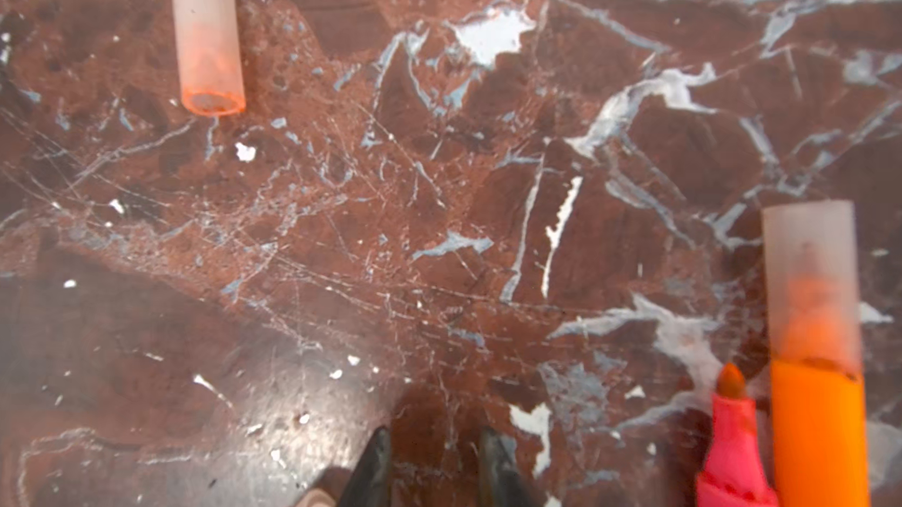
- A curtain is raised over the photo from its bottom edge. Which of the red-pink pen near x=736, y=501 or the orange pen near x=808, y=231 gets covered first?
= the red-pink pen
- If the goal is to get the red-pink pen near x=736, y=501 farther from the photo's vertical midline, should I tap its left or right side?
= left
